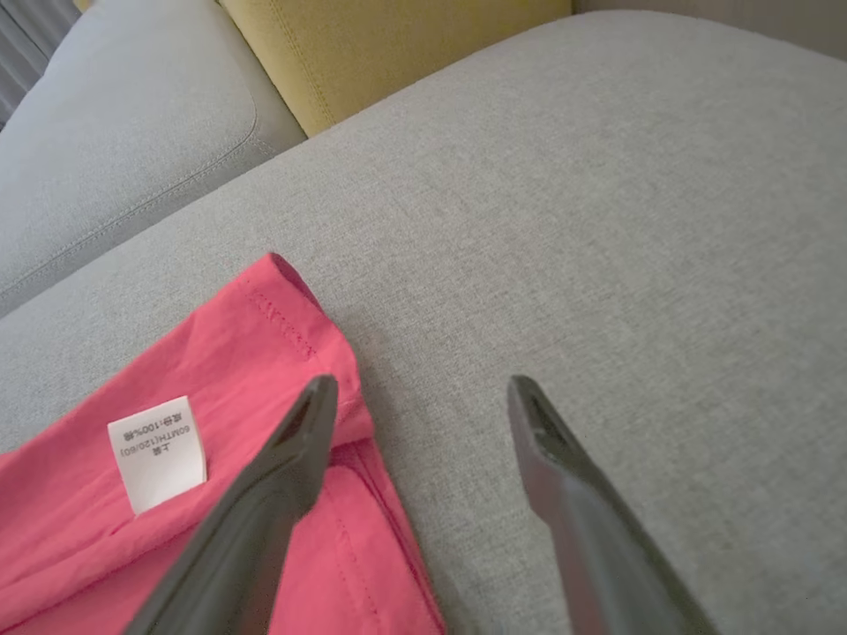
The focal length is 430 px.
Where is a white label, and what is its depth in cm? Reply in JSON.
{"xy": [158, 451], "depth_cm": 14.5}
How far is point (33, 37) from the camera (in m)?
2.444
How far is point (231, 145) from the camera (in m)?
0.470
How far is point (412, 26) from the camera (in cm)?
38.9
